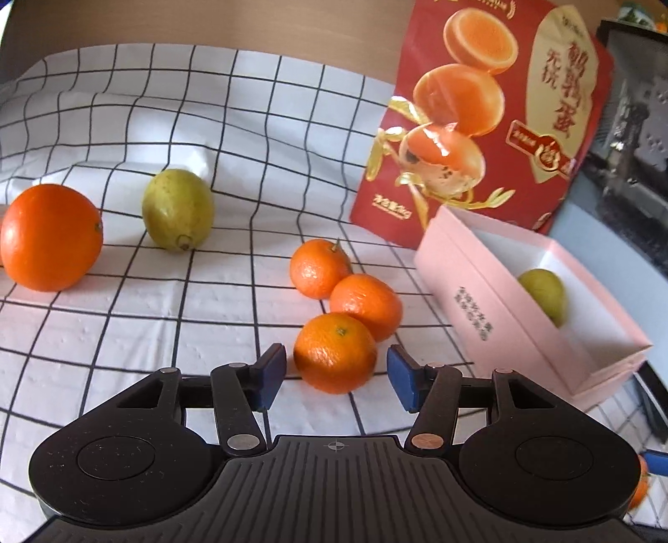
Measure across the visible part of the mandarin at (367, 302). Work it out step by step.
Real size ≈ 4.4 cm
Edge pixels: (338, 283), (399, 324)
Size in the image = √((399 - 338)² + (324 - 283)²) = 73 px
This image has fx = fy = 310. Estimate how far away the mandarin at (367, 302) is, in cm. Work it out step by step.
Depth = focal length × real size / size in the image = 310 × 4.4 / 73 = 18.7 cm
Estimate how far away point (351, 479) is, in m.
0.050
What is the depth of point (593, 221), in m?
0.293
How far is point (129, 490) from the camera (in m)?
0.038
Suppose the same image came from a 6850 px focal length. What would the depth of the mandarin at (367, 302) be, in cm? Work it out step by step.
Depth = focal length × real size / size in the image = 6850 × 4.4 / 73 = 412.9 cm
